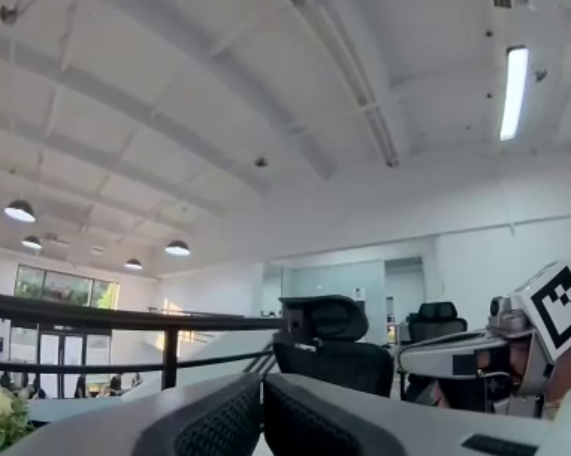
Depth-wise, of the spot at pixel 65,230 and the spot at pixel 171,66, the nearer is the spot at pixel 171,66.
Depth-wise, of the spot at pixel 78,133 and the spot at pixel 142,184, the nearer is the spot at pixel 78,133.
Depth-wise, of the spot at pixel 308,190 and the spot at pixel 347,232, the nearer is the spot at pixel 347,232.
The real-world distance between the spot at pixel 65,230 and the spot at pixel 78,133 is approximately 10.9 ft.
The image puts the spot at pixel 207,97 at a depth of 9.4 ft.
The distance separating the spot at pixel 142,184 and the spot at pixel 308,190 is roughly 11.3 ft.
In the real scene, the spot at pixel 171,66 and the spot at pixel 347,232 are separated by 11.6 ft, point to point.
